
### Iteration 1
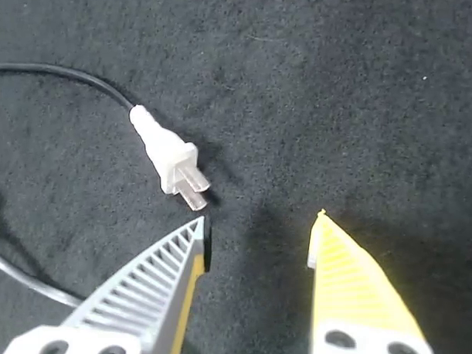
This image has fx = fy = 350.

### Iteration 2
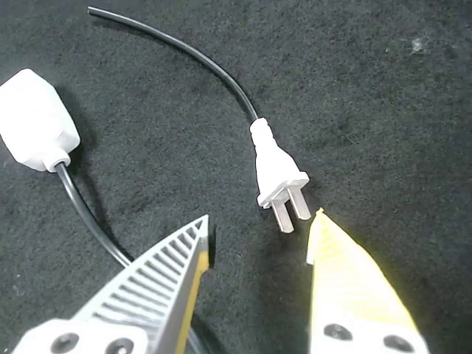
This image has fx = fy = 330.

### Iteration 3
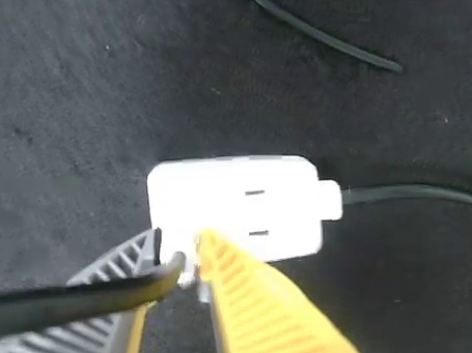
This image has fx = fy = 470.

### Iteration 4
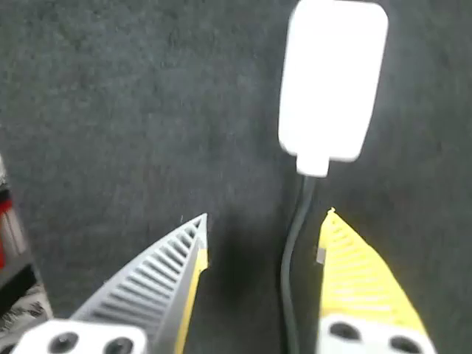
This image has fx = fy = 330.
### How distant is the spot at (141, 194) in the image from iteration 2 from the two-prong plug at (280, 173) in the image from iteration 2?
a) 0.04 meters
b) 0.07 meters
b) 0.07 meters

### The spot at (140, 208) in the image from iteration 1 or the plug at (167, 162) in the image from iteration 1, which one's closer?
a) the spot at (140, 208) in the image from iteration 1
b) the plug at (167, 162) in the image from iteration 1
b) the plug at (167, 162) in the image from iteration 1

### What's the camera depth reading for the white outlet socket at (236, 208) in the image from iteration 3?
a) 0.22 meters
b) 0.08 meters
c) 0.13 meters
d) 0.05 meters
c) 0.13 meters

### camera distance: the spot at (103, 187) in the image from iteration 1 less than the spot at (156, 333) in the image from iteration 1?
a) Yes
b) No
b) No

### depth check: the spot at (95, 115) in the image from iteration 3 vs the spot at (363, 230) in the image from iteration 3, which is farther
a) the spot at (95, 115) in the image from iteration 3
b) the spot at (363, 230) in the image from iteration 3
b) the spot at (363, 230) in the image from iteration 3

